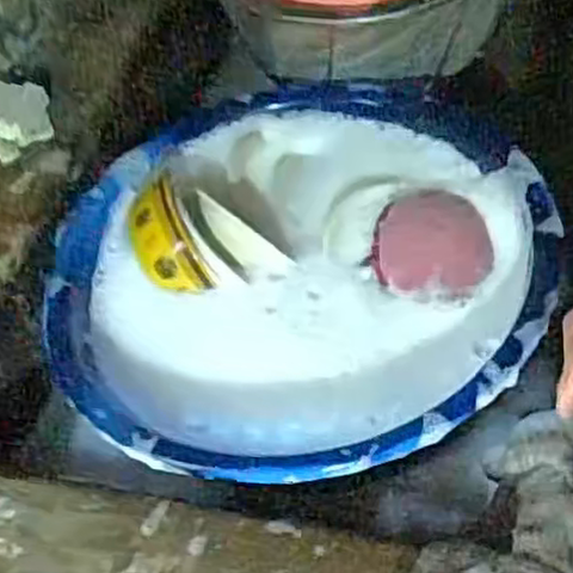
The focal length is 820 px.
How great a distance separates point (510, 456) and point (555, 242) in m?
0.155

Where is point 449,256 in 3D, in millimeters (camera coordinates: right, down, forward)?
(124, -22, 610)

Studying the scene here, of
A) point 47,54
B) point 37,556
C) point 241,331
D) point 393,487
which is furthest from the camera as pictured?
point 47,54

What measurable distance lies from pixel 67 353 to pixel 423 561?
0.985 ft

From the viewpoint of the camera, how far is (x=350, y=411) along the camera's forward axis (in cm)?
55.0

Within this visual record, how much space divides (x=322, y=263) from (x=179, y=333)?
11.7 centimetres

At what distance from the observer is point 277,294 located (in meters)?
0.621

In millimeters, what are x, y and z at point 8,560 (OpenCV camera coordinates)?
(-154, 157, 487)

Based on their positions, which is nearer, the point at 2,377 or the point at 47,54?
the point at 2,377

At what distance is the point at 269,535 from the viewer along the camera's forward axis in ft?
1.555

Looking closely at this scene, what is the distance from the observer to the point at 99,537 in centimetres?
49.0

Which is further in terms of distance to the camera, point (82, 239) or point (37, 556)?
point (82, 239)

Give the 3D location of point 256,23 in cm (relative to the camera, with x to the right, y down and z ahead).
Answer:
(-2.0, -21.4, 70.9)

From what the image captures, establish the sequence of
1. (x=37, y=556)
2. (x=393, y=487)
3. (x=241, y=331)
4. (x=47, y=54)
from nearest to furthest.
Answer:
1. (x=37, y=556)
2. (x=393, y=487)
3. (x=241, y=331)
4. (x=47, y=54)

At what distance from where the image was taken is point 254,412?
1.863 ft

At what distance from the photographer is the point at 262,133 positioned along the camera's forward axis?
0.720 m

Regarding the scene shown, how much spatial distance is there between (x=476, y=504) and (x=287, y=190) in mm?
295

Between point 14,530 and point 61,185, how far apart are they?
0.282 metres

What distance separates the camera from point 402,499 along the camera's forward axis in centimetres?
54.9

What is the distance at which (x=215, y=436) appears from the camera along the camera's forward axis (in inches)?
22.27

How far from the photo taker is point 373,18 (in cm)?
64.8

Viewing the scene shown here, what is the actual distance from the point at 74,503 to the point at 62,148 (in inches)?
11.89
